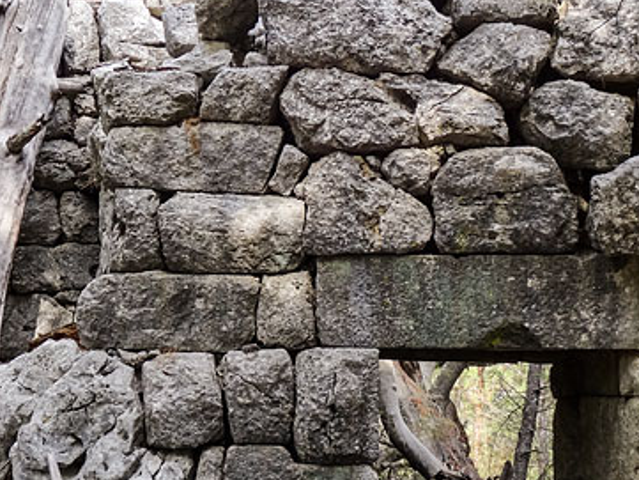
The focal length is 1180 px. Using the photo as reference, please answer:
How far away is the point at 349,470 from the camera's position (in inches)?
232

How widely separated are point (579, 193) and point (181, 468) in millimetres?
2537

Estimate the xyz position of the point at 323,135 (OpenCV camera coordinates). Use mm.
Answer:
(16, -533, 6159)

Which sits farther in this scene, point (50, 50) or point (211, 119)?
point (50, 50)

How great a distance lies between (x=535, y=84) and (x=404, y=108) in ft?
2.39

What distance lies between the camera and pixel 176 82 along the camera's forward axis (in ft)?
20.4

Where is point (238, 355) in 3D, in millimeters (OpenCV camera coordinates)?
(-416, 587, 5976)

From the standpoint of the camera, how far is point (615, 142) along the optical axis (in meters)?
6.25

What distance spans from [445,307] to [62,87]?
3318 millimetres

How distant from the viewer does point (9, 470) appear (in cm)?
591

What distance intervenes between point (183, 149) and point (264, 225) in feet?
1.93

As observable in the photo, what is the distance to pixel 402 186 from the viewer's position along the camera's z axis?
20.3 feet

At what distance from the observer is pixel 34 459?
5.73 meters

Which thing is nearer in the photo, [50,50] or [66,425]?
[66,425]

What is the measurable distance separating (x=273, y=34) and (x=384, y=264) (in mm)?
1330

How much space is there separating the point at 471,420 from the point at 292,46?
434 inches

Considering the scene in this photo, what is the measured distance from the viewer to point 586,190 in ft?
20.7

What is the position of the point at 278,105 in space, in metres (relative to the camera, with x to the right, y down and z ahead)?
(-0.22, -0.70, 6.27)

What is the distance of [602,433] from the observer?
265 inches

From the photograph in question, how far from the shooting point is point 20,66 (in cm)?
797

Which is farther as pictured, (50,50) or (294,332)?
(50,50)
